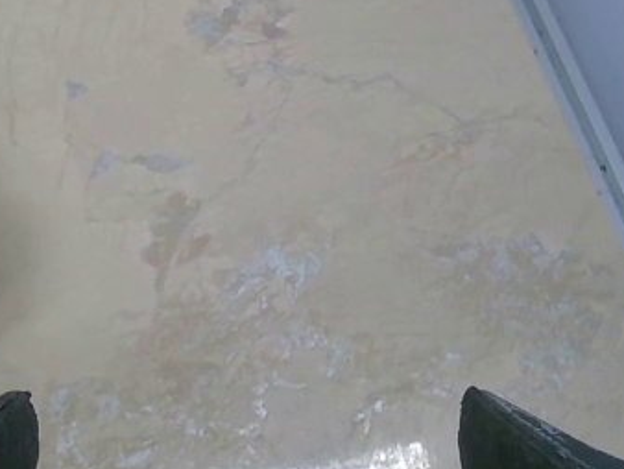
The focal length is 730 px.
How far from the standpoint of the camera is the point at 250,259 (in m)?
0.48

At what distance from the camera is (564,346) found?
461mm

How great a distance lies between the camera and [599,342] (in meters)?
0.46

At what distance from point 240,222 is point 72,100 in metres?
0.17

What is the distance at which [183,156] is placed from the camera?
1.708 feet

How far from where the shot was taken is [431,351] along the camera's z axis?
0.46 meters

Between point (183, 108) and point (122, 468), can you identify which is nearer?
point (122, 468)

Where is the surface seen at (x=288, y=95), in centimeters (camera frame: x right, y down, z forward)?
(-1.8, -10.0, 54.6)

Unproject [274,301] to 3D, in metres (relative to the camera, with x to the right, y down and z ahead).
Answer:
(-0.025, 0.044, 0.471)

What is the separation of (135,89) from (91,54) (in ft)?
0.16

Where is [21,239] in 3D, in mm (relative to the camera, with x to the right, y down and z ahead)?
(-200, 3, 489)

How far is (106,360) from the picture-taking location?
17.73 inches

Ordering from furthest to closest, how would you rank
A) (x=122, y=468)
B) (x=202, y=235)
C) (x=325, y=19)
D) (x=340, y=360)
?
1. (x=325, y=19)
2. (x=202, y=235)
3. (x=340, y=360)
4. (x=122, y=468)

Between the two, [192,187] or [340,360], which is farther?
[192,187]

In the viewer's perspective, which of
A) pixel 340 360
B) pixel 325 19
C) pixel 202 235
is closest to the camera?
pixel 340 360

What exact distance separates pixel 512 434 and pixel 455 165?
415mm

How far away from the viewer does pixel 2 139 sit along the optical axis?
1.724 feet

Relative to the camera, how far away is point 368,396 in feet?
1.46

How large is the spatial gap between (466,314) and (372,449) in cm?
10.7

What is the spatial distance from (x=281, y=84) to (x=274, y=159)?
0.07 m

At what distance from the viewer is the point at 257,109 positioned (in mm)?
539

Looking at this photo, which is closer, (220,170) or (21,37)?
(220,170)

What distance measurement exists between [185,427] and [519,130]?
1.016 ft
